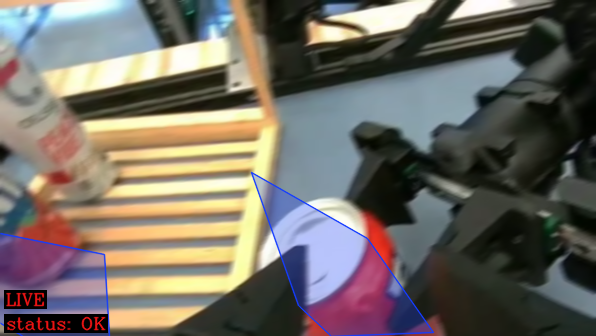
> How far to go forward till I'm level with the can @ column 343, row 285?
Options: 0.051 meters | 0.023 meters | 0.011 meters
0.023 meters
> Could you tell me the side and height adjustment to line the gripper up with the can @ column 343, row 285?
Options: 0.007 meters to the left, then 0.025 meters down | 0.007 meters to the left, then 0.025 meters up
0.007 meters to the left, then 0.025 meters down
